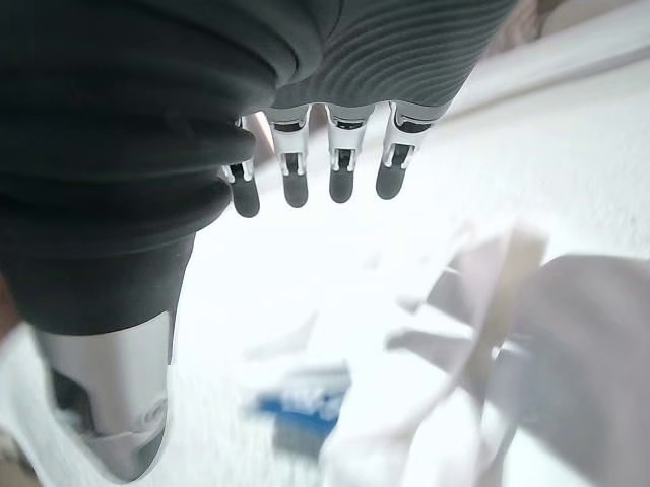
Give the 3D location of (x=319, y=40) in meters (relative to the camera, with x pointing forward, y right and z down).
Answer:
(0.071, 0.002, -0.049)

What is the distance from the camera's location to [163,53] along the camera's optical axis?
48mm

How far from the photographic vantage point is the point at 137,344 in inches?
2.67

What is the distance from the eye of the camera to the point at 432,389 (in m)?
0.145

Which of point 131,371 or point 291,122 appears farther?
point 291,122

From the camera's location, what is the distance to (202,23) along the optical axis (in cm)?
4.9

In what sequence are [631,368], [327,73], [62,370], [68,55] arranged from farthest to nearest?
[631,368] → [327,73] → [62,370] → [68,55]

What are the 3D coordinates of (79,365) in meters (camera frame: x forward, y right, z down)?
(0.064, -0.046, 0.021)

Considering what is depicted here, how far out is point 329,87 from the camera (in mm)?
96

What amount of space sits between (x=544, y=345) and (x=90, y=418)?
0.176m

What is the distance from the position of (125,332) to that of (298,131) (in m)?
0.111

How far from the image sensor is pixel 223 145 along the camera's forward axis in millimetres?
64

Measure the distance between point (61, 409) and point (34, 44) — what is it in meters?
0.068

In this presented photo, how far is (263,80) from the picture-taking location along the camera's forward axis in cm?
6.5

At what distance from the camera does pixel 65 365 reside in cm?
6.3

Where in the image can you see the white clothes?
(405,407)

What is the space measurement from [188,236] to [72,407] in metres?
0.043

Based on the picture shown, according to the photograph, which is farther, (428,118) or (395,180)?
(395,180)
